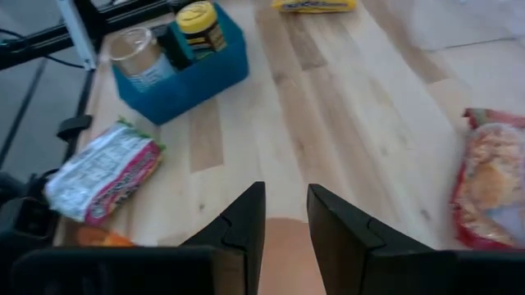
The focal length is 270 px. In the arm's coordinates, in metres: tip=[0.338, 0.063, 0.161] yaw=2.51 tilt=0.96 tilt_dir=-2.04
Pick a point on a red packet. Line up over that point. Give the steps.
Red packet: at (492, 188)
Where the gripper would land: (316, 267)
Error right in the image ≈ 0.149 m
Error up in the image ≈ 0.047 m
Image right, in the arm's axes = (cos(yaw), sin(yaw)) = (cos(2.51), sin(2.51)) = (-0.807, 0.590)
Image up, in the arm's axes = (-sin(yaw), cos(yaw)) = (-0.590, -0.807)
Move = error right × image right + error up × image up = 0.149 × (-0.807, 0.590) + 0.047 × (-0.590, -0.807) = (-0.148, 0.050) m
New position = tip + move = (0.338, 0.063) + (-0.148, 0.050) = (0.190, 0.113) m
Length of the move = √((-0.148)² + 0.050²) = 0.156 m
Already lined up (within 0.02 m)? 0.156 ≥ 0.02, so no
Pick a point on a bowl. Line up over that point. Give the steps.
Bowl: at (282, 258)
Where the gripper would land: (316, 267)
Error right in the image ≈ -0.032 m
Error up in the image ≈ 0.010 m
Image right, in the arm's axes = (cos(yaw), sin(yaw)) = (cos(2.51), sin(2.51)) = (-0.807, 0.590)
Image up, in the arm's axes = (-sin(yaw), cos(yaw)) = (-0.590, -0.807)
Move = error right × image right + error up × image up = -0.032 × (-0.807, 0.590) + 0.010 × (-0.590, -0.807) = (0.020, -0.027) m
New position = tip + move = (0.338, 0.063) + (0.020, -0.027) = (0.358, 0.036) m
Length of the move = √(0.020² + (-0.027)²) = 0.034 m
Already lined up (within 0.02 m)? 0.034 ≥ 0.02, so no
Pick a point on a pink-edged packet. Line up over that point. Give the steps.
Pink-edged packet: at (103, 171)
Where the gripper would land: (316, 267)
Error right in the image ≈ -0.235 m
Error up in the image ≈ 0.106 m
Image right, in the arm's axes = (cos(yaw), sin(yaw)) = (cos(2.51), sin(2.51)) = (-0.807, 0.590)
Image up, in the arm's axes = (-sin(yaw), cos(yaw)) = (-0.590, -0.807)
Move = error right × image right + error up × image up = -0.235 × (-0.807, 0.590) + 0.106 × (-0.590, -0.807) = (0.127, -0.224) m
New position = tip + move = (0.338, 0.063) + (0.127, -0.224) = (0.465, -0.161) m
Length of the move = √(0.127² + (-0.224)²) = 0.257 m
Already lined up (within 0.02 m)? 0.257 ≥ 0.02, so no
